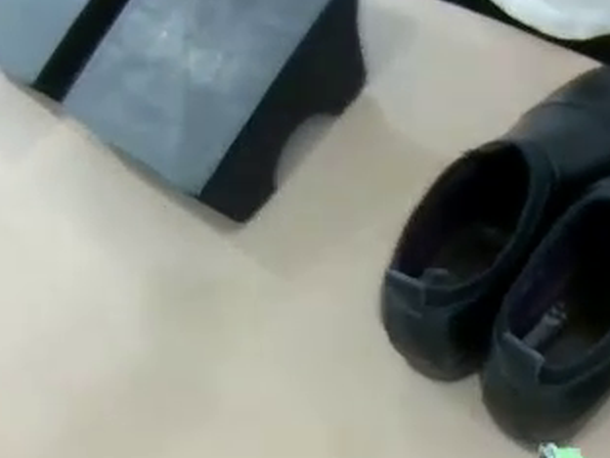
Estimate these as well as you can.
<question>How far does the camera sit from pixel 192,226?</question>
<answer>Somewhere near 56.6 cm.</answer>
<question>distance camera pixel 81,290</question>
<answer>I'd estimate 56.8 cm.</answer>
<question>From where the camera stands, is the shoes at 558,271 or pixel 313,433 closer?</question>
<answer>Should be the shoes at 558,271.</answer>
<question>How much distance separates the camera from pixel 278,51?</question>
<answer>Its depth is about 51.2 cm.</answer>
<question>Estimate the real-world distance between pixel 194,32 and the shoes at 558,271.</question>
<answer>Roughly 35.2 cm.</answer>
<question>What distance separates pixel 313,433 from pixel 403,190?</question>
<answer>It comes to 19.0 cm.</answer>
<question>I want the one farther from the camera, pixel 16,106 or pixel 194,32.</question>
<answer>Looks like pixel 16,106.</answer>
